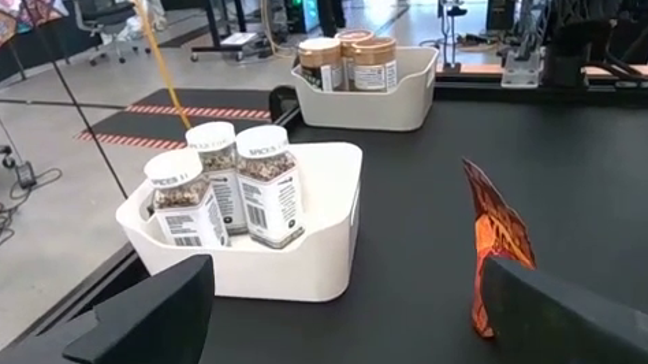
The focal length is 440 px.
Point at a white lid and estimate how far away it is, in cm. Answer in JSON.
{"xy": [261, 143], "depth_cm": 37.7}
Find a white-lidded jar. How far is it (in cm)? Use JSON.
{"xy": [185, 200], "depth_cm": 35.9}
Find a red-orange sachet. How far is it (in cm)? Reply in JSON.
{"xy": [501, 229], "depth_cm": 27.8}
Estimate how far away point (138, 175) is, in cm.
241.6
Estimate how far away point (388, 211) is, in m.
0.463
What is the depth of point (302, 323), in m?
0.349
